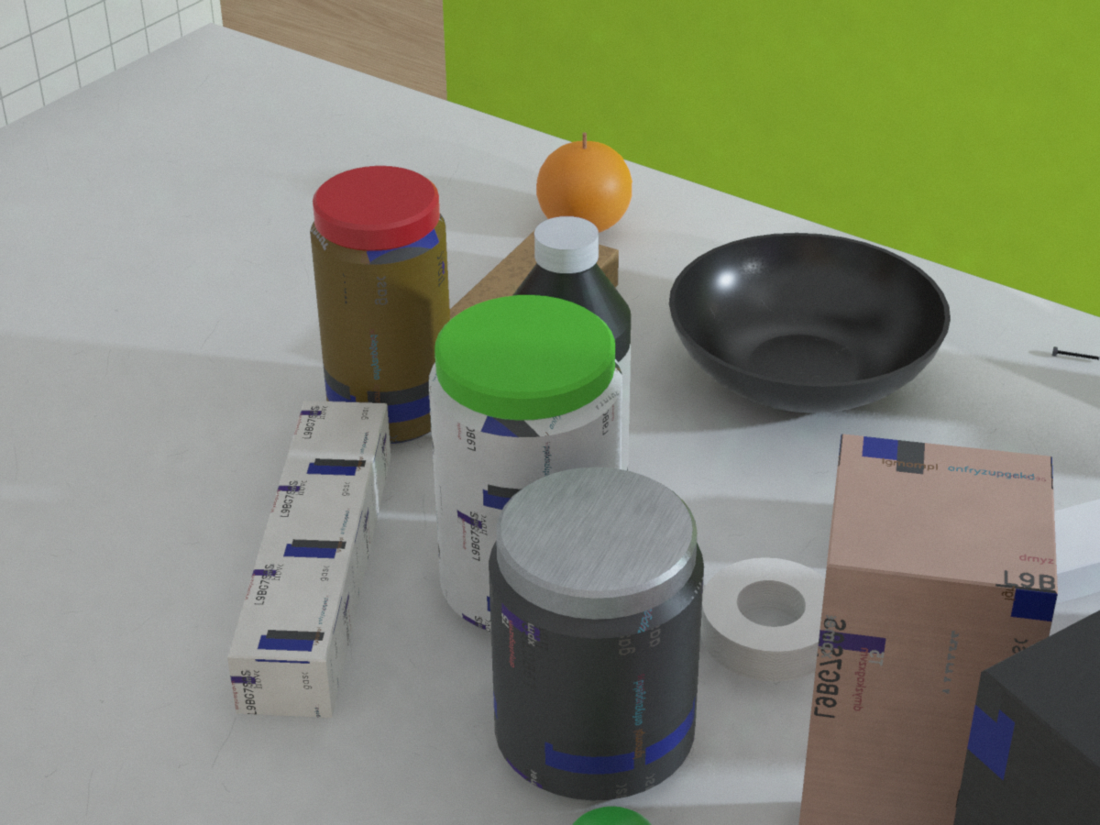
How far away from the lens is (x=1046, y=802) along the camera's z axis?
1.850 ft

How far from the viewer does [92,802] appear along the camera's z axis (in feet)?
2.59

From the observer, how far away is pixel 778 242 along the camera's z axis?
1.07 m

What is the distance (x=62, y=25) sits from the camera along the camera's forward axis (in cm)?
129.7

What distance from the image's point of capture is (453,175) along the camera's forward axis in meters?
1.22

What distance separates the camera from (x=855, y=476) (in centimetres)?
64.9

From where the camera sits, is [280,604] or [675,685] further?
[280,604]

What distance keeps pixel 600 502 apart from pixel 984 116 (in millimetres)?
770

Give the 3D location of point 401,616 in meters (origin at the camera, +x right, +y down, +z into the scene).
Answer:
(-0.071, 0.097, 0.882)

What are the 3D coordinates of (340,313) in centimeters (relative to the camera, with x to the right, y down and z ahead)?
(-10.6, -5.0, 94.0)

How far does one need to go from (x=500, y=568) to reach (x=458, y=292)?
1.279 ft

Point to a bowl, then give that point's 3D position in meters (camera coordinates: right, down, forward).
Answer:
(808, 320), at (0.150, -0.053, 1.071)

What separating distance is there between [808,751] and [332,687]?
0.25 meters

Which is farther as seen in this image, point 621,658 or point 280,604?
point 280,604

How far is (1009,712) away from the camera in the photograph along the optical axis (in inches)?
22.23

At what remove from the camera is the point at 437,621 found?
879 millimetres

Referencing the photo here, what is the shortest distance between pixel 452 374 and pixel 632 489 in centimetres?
9.4

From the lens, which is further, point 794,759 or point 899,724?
point 794,759
